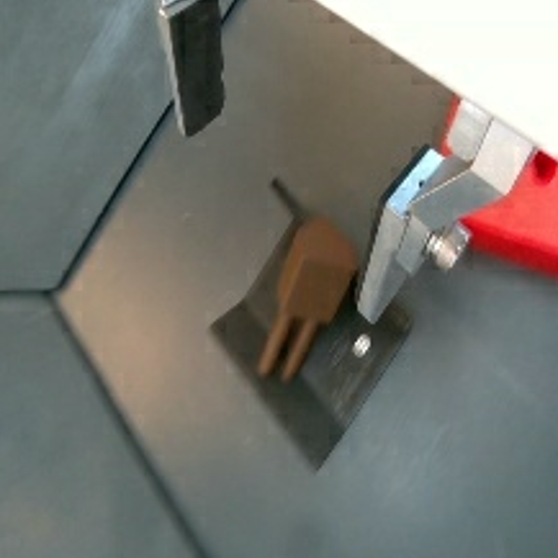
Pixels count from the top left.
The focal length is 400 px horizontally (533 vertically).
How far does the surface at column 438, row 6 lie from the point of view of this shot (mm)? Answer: It's 66 mm away.
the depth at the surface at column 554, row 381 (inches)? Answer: Looks like 11 in.
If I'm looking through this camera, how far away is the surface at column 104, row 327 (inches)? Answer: I'd say 16 in.
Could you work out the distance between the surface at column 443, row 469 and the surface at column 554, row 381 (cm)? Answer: 9 cm
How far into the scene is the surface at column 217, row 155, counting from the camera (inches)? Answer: It's roughly 15 in from the lens.
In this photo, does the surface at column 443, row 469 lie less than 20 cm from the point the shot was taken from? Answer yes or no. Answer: No
